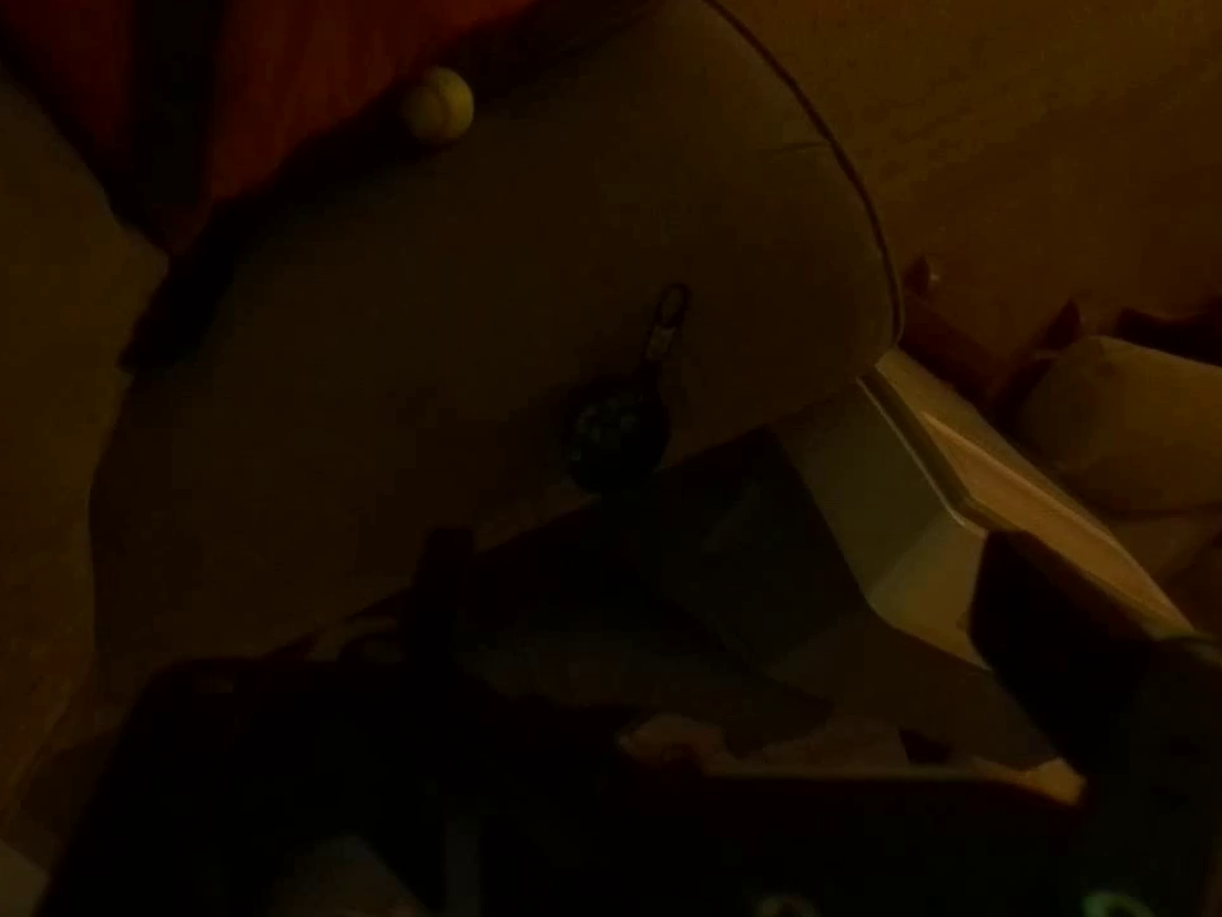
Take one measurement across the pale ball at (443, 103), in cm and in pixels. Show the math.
Actual size ≈ 6.2 cm
Opposite edges: (412, 135), (466, 81)
Size in pixels = sqrt((466 - 412)^2 + (135 - 81)^2) = 76 px
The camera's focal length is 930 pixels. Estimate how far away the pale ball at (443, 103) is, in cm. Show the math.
Depth = focal length * actual size / size in pixels = 930 * 6.2 / 76 = 75.9 cm
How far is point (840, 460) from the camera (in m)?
0.863
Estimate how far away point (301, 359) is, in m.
0.707
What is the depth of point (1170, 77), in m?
1.514
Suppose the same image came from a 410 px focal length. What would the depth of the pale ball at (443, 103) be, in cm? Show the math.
Depth = focal length * actual size / size in pixels = 410 * 6.2 / 76 = 33.4 cm
